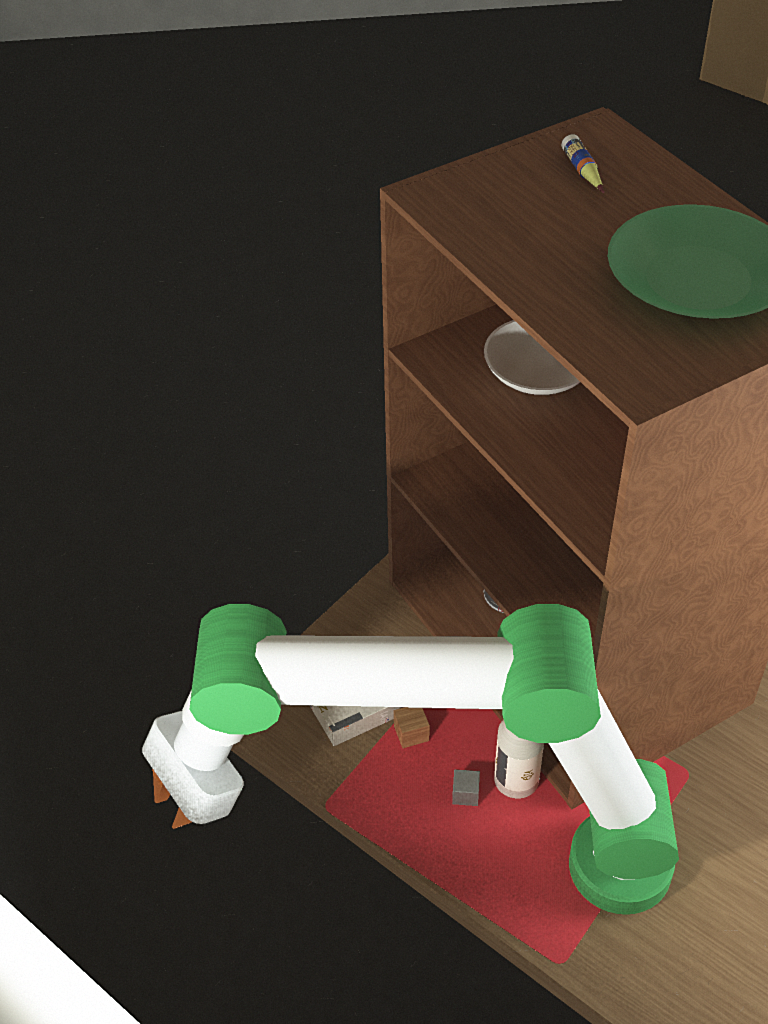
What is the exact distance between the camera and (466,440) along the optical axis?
5.059ft

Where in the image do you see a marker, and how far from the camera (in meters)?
(582,160), 1.230 meters

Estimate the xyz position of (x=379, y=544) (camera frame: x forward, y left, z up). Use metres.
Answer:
(2.600, 0.009, -0.064)

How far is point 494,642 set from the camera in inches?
44.53

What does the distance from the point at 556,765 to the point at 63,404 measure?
69.32 inches

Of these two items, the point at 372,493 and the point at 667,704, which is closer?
the point at 667,704

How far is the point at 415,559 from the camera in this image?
1.643 metres

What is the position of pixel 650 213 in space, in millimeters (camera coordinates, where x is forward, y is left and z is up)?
(1161, -235, 263)

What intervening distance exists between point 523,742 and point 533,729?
265 millimetres

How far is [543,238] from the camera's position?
1.176 meters

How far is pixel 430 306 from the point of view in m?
1.362

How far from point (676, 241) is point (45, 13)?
10.842 feet

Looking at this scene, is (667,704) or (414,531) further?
(414,531)

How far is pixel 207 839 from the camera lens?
2171 mm

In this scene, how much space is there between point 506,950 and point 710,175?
258.8cm

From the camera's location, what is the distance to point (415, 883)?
1.397m

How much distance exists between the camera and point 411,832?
1.423 meters

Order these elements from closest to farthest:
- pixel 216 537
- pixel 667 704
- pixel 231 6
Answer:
pixel 667 704 → pixel 216 537 → pixel 231 6
